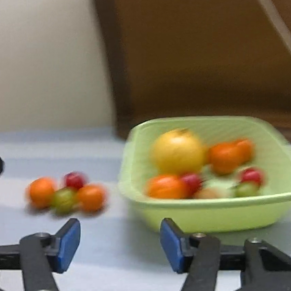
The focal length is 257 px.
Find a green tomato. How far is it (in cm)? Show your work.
Location: (63, 198)
Edge pixels: (63, 215), (65, 187)
Size in the image = √((65 − 63)² + (215 − 187)²) = 28 px
Actual size ≈ 2.9 cm
Depth = focal length × actual size / size in the image = 257 × 2.9 / 28 = 26.6 cm
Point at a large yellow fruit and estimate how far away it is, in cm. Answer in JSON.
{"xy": [178, 153], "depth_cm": 25.4}
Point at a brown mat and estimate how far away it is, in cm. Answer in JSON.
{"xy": [206, 39], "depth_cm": 30.3}
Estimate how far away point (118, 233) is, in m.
0.228
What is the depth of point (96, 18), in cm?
33.6
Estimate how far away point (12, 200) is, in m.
0.293
